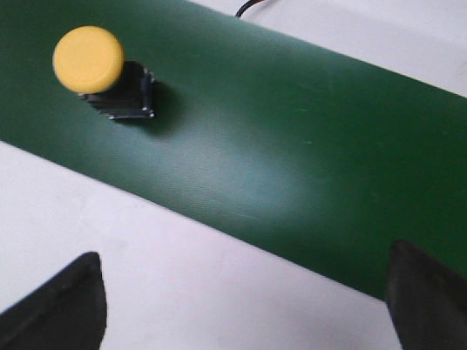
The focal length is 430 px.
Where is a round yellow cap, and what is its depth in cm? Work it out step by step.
Pixel: (88, 59)
Endpoints: (53, 60), (123, 60)
Apparent size = 123 − 53 = 70 px
Physical size ≈ 3.5 cm
Distance = focal length × physical size / apparent size = 430 × 3.5 / 70 = 21.5 cm
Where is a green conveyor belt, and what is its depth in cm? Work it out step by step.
Pixel: (312, 153)
Endpoints: (212, 225), (279, 33)
Apparent size = √((279 − 212)² + (225 − 33)²) = 203 px
Physical size ≈ 14.2 cm
Distance = focal length × physical size / apparent size = 430 × 14.2 / 203 = 30.1 cm
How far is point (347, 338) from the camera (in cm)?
33.8
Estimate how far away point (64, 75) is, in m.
0.221
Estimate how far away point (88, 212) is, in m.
0.366
